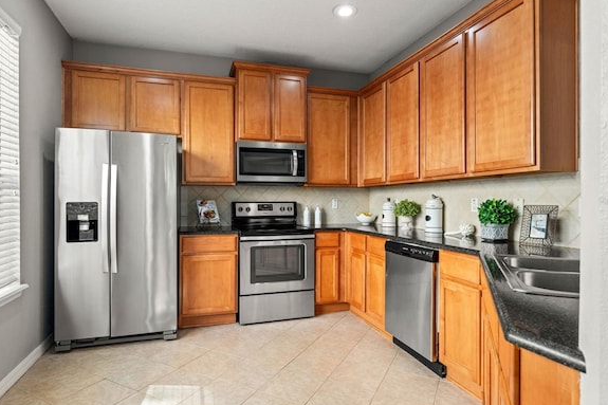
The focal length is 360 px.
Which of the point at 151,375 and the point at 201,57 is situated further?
the point at 201,57

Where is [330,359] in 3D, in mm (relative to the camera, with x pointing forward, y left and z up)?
(2636, -193, -1150)

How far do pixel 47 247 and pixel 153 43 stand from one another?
2.12 m

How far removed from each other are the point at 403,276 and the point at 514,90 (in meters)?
1.42

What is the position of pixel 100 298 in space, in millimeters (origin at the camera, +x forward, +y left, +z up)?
(2815, 1613, -764)

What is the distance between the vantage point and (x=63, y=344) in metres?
2.72

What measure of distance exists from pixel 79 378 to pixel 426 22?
377 centimetres

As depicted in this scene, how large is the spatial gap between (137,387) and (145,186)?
1.49m

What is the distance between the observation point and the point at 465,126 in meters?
2.49

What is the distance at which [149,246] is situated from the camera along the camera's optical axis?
2944mm

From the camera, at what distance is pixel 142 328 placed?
2.92 metres

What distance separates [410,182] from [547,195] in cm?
108

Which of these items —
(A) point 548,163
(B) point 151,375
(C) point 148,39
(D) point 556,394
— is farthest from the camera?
(C) point 148,39

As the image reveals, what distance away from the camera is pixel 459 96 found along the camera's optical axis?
2525mm

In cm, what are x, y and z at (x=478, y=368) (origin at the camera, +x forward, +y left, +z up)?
(207, -100, -95)

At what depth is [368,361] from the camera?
2.60m

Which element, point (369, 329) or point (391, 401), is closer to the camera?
point (391, 401)

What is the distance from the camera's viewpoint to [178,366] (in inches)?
98.5

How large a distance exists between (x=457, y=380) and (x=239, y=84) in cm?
309

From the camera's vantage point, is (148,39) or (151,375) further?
(148,39)

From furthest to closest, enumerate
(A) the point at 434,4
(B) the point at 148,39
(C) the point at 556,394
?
(B) the point at 148,39 → (A) the point at 434,4 → (C) the point at 556,394

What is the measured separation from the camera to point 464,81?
97.6 inches

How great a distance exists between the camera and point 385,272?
116 inches
